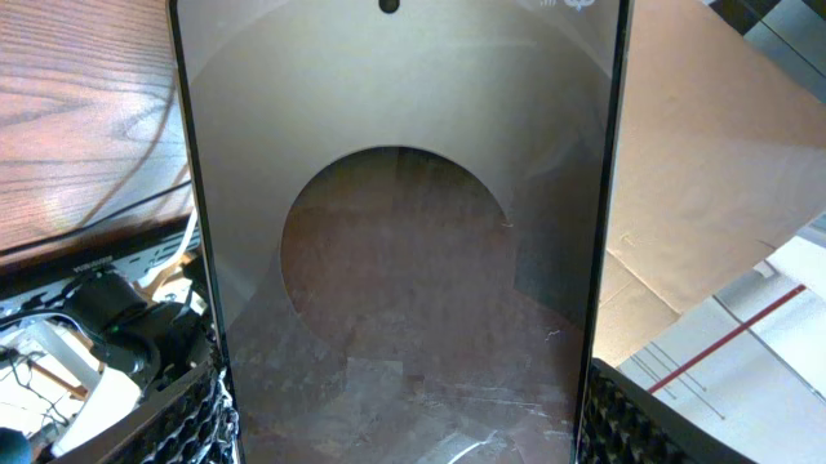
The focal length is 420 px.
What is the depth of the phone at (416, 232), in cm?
8.4
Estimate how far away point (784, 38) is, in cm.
70.0
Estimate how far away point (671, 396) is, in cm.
233.2
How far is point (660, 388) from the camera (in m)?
2.335
